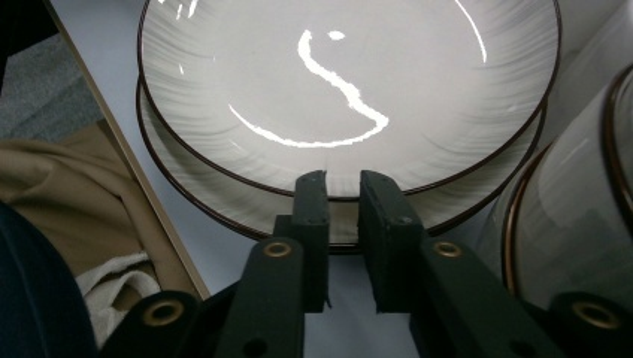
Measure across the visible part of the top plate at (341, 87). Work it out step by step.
Real size ≈ 15.3 cm
Opposite edges: (150, 99), (542, 99)
Apparent size = 542 − 150 = 392 px
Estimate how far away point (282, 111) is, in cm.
16.3
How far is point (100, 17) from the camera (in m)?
0.234
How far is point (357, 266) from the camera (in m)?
0.140
